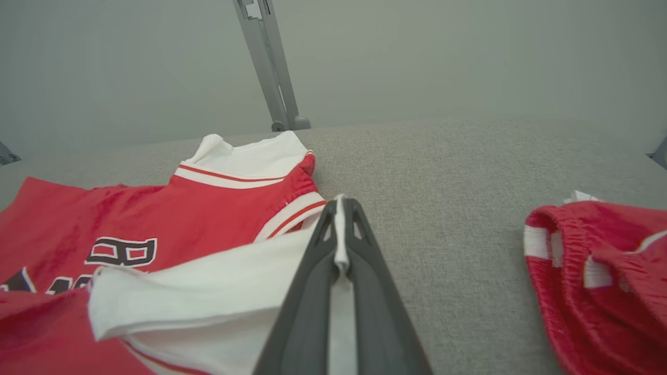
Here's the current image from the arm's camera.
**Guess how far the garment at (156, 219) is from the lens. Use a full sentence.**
The distance from the camera to the garment at (156, 219) is 22.4 cm.

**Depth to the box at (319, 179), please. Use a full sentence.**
I'd need a view that shows the box, and this one doesn't.

